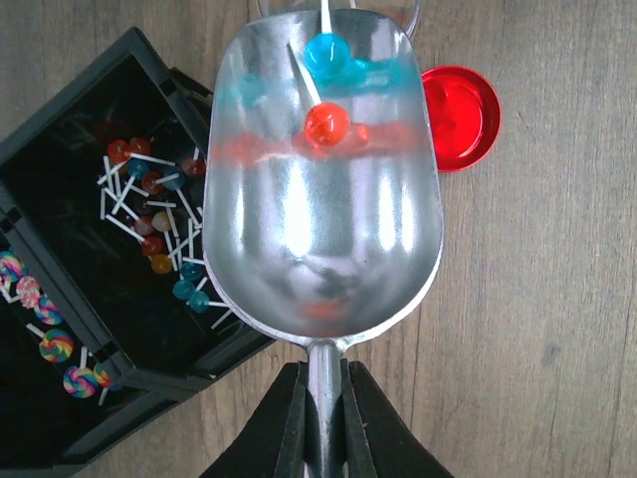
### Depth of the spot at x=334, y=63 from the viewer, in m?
~0.113 m

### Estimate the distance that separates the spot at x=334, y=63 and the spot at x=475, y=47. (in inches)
~7.1 in

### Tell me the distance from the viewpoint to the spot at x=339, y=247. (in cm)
~9.6 cm

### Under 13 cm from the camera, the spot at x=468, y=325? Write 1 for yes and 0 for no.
0

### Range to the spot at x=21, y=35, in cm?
~28.0 cm

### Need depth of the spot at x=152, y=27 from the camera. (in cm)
~26.9 cm

